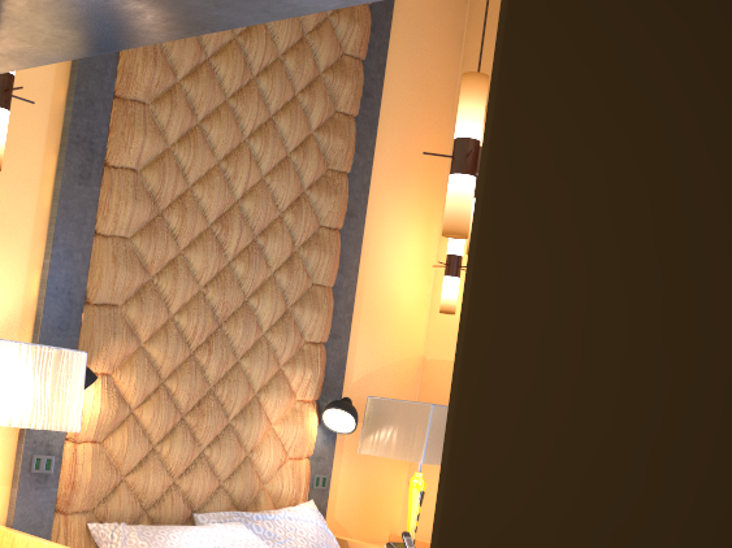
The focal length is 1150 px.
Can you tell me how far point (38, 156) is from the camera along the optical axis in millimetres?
4614

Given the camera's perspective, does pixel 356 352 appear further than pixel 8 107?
Yes

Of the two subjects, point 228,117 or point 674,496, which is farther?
point 228,117

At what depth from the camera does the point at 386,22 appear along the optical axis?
20.3 ft

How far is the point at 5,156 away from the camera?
4499 mm

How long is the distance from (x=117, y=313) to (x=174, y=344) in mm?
337

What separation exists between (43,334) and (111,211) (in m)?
0.60

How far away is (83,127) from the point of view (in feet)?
15.5

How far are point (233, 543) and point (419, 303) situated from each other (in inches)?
83.5

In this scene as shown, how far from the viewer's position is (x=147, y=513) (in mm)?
4989

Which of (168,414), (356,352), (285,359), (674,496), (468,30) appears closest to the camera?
(674,496)

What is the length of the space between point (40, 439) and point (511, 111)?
433 cm

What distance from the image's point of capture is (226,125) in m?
5.27

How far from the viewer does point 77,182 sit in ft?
15.4

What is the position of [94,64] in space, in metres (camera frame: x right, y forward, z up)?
(-1.12, 4.76, 0.87)

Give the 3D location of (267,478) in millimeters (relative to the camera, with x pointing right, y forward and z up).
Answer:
(-478, 5536, -995)

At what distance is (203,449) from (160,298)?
29.9 inches

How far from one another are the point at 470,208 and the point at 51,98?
1911 mm

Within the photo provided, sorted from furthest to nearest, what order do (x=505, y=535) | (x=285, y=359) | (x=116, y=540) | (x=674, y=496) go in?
(x=285, y=359), (x=116, y=540), (x=505, y=535), (x=674, y=496)

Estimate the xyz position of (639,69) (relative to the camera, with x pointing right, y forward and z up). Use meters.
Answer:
(0.11, 0.51, 0.09)

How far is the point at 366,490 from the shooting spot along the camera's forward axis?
245 inches

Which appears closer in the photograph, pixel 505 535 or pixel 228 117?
pixel 505 535

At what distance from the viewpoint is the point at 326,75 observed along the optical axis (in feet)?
19.0
